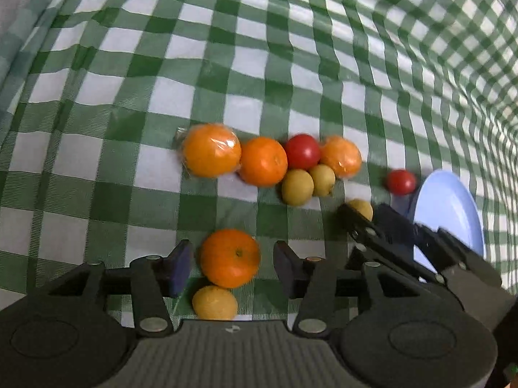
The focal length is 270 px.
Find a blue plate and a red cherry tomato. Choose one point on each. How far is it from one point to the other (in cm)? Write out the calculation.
Blue plate: pixel (444, 203), depth ≈ 26.6 cm
Red cherry tomato: pixel (303, 151), depth ≈ 20.9 cm
Difference across the image ≈ 21.9 cm
Depth difference = 26.6 - 20.9 = 5.7 cm
Straight-line distance = √(difference across the image² + depth difference²) = √(21.9² + 5.7²) = 22.6 cm
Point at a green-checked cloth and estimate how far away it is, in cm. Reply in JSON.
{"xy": [396, 46], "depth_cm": 32.5}
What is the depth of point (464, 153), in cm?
32.3
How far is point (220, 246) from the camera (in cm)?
15.7
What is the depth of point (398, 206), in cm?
24.5
